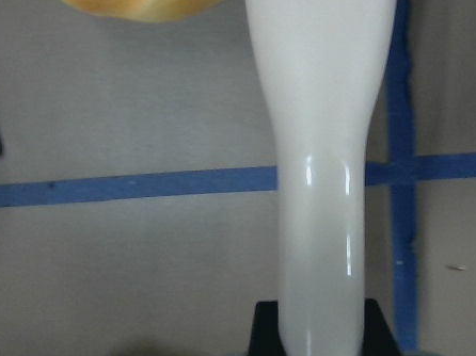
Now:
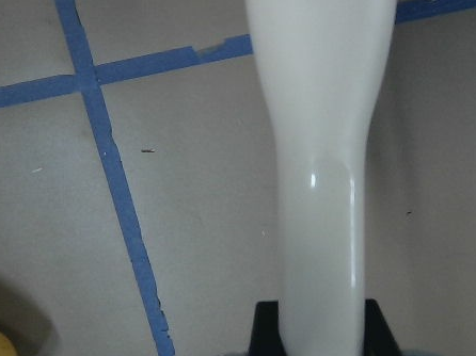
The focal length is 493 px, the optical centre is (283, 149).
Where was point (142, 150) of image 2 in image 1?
[447, 266]
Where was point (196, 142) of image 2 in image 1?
out of view
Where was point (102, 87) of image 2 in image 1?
[418, 184]
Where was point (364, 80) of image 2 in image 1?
moved
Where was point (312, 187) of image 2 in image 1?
moved
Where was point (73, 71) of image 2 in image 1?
[386, 160]
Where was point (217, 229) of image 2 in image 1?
out of view
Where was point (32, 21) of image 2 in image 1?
hidden
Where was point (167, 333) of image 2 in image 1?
out of view
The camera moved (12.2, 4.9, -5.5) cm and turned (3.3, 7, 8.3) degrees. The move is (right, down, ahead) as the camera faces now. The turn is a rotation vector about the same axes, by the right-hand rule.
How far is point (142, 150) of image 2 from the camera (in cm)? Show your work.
In image 1: (447, 266)
Lens distortion: small
Corrected for the turn = (447, 266) rotated by (-3.3, -7, -8.3) degrees = (401, 272)
Parallax in x = 401 - 142 = 259 px
Pixels from centre = 401 - 283 = 118 px
Depth = (focal length * move right - pixels from centre * move ahead) / parallax = (493 * 12.2 - 118 * (-5.5)) / 259 = (6014.6 - (-649)) / 259 = 6663.6 / 259 = 25.7 cm
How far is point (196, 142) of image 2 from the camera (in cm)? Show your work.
In image 1: out of view, so can't triangulate
Estimated depth ≈ 25.9 cm
